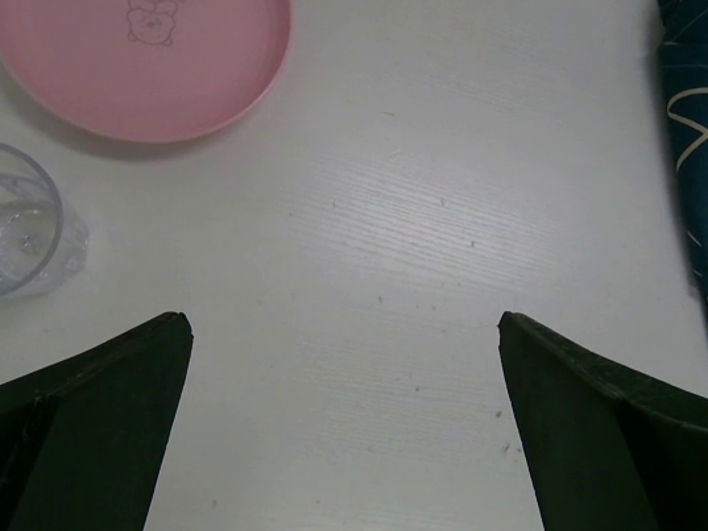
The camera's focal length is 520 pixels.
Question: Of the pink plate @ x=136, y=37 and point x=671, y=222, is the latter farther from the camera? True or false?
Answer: True

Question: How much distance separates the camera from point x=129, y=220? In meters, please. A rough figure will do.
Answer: 0.36 meters.

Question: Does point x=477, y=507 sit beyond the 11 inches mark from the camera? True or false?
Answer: True

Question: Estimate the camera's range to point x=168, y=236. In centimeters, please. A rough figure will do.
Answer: The camera is 36 centimeters from point x=168, y=236.

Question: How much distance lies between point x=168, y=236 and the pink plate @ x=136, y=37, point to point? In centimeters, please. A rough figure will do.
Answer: roughly 15 centimeters

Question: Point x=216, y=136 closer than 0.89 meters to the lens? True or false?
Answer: True

